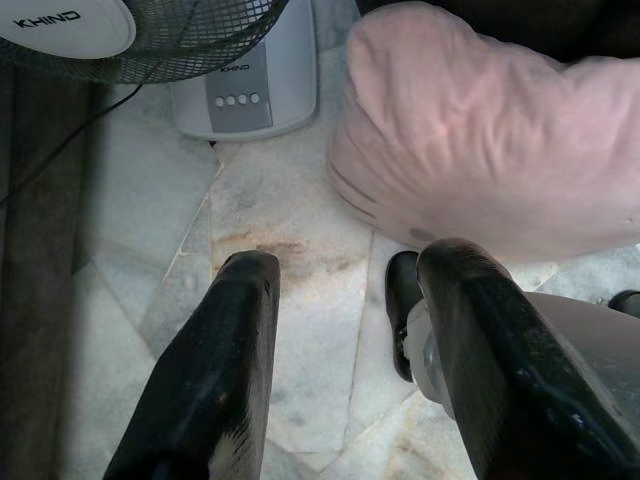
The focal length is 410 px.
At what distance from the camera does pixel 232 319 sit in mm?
66

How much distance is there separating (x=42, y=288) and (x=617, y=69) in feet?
2.27

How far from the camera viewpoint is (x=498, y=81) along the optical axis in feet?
1.01

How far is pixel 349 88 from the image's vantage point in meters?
0.37

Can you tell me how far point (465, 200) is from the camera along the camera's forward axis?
0.38 meters

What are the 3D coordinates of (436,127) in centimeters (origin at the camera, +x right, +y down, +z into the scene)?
(9.1, -8.9, 33.2)

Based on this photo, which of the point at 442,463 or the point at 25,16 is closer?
the point at 25,16

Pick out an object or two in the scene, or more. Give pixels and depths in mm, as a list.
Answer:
- pillow [480,140]: 326 mm

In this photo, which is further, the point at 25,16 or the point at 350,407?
the point at 350,407

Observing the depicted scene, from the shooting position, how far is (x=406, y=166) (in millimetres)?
376

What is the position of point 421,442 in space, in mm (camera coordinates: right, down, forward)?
(144, 307, 605)

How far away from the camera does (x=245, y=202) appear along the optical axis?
64.3 centimetres

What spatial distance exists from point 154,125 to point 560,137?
587mm

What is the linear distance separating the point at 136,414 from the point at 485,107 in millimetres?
324

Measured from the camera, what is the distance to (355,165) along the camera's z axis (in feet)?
1.41

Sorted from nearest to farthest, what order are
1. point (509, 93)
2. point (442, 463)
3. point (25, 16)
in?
1. point (25, 16)
2. point (509, 93)
3. point (442, 463)

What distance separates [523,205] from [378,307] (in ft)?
1.00

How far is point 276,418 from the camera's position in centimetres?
63.3
